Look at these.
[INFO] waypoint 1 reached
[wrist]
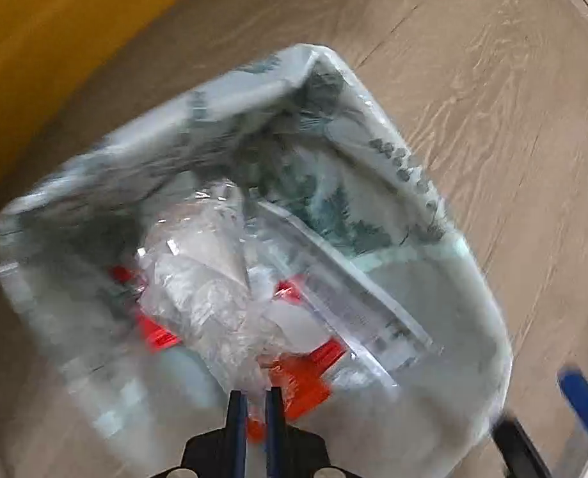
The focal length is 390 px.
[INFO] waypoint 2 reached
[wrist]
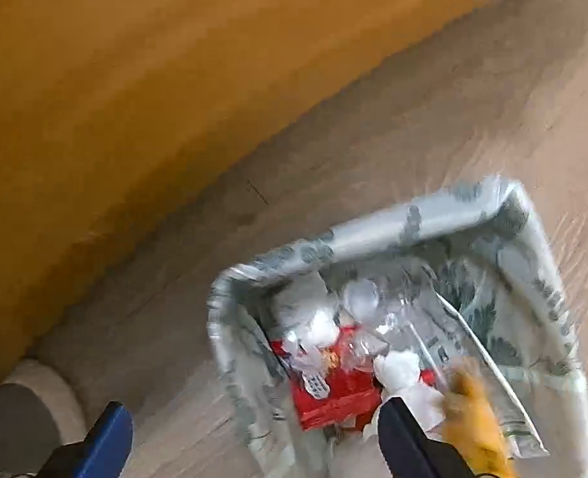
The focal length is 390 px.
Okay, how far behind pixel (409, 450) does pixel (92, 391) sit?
196 mm.
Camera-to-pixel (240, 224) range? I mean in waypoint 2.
293 mm.
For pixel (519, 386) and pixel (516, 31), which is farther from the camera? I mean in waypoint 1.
Pixel (516, 31).
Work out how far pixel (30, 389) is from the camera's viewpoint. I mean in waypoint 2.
258 mm.
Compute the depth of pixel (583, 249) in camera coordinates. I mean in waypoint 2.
264 mm.
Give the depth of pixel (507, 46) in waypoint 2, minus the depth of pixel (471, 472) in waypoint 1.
-64 mm.
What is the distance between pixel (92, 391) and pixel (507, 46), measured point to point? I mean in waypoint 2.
518 mm.
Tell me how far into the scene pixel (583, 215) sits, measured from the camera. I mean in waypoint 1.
580 mm.
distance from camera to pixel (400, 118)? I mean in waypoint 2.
308 mm.
